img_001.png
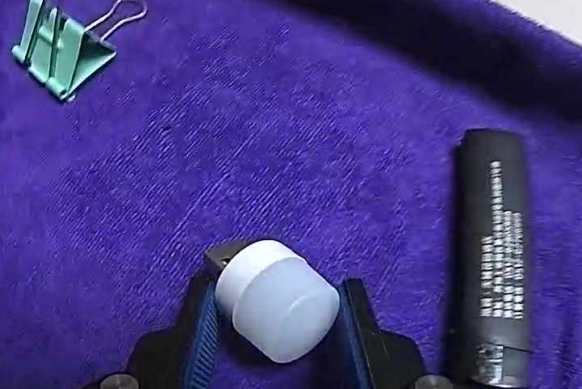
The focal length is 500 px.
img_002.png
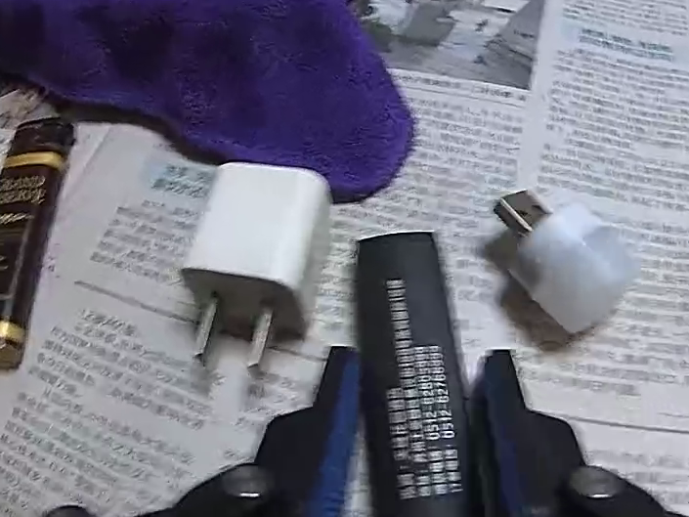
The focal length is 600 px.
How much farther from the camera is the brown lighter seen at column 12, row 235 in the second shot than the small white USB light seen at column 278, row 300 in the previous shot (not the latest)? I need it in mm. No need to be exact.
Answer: 32 mm.
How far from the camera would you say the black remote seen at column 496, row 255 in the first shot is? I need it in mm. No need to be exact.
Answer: ~124 mm.
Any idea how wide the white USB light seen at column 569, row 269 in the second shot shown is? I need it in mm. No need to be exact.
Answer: ~23 mm.
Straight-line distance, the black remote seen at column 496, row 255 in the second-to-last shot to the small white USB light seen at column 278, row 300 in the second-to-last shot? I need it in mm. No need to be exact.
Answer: ~62 mm.
